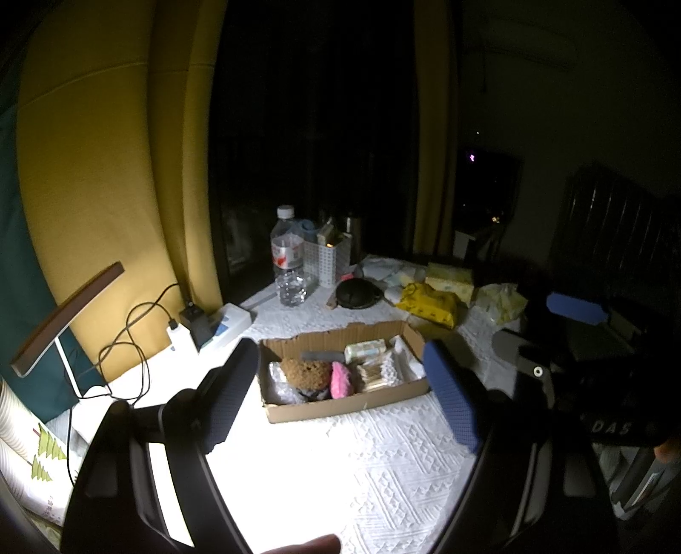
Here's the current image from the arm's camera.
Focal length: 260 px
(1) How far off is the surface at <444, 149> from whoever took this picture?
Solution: In camera coordinates, the surface at <444, 149> has a depth of 0.825 meters.
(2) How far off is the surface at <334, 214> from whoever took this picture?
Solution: In camera coordinates, the surface at <334, 214> has a depth of 0.687 meters.
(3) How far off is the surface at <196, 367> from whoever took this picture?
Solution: In camera coordinates, the surface at <196, 367> has a depth of 0.403 meters.
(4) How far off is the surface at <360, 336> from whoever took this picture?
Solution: In camera coordinates, the surface at <360, 336> has a depth of 0.447 meters.
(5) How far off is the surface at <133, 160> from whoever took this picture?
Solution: In camera coordinates, the surface at <133, 160> has a depth of 0.235 meters.
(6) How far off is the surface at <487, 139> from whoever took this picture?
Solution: In camera coordinates, the surface at <487, 139> has a depth of 1.568 meters.
